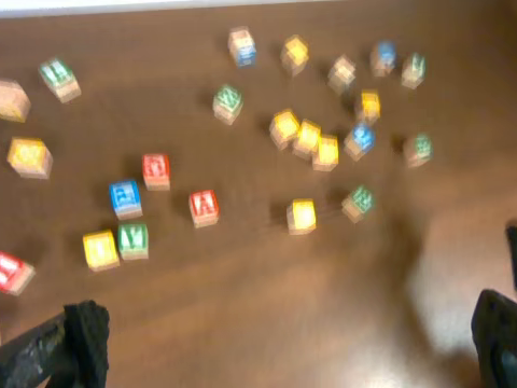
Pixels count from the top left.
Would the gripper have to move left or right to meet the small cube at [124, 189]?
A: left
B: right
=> A
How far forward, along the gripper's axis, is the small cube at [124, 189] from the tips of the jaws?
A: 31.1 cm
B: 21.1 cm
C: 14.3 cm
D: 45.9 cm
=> A
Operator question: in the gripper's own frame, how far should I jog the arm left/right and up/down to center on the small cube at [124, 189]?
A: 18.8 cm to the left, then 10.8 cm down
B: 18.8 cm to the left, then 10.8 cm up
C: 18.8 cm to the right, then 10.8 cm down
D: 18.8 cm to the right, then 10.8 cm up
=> A
